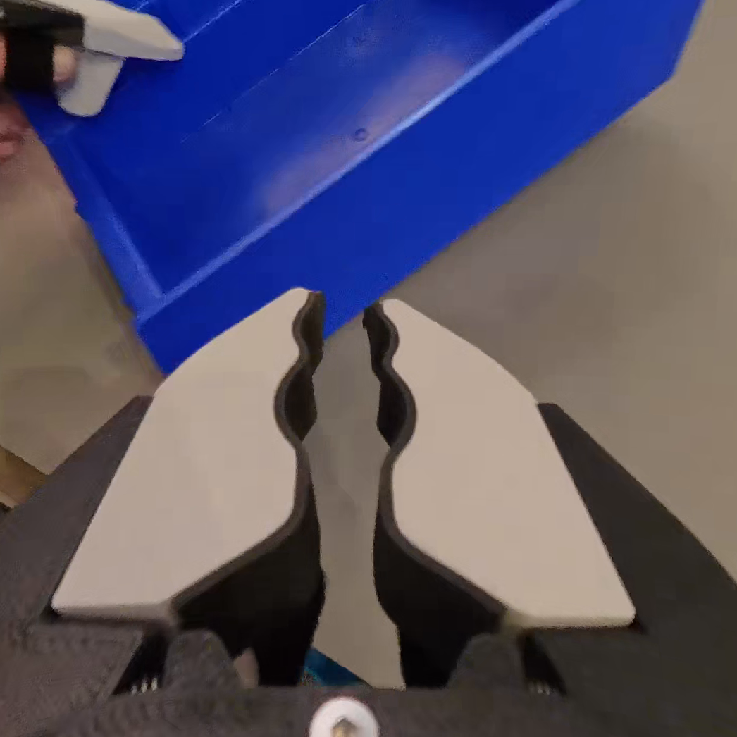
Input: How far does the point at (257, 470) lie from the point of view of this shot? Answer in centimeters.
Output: 8.0 centimeters
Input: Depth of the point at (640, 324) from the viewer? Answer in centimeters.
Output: 25.4 centimeters
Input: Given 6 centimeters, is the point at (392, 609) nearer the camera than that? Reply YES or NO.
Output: NO
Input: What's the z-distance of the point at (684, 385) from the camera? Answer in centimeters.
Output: 23.8 centimeters
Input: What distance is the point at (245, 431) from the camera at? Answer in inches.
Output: 3.4 inches
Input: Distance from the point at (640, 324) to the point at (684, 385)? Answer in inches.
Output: 1.3 inches
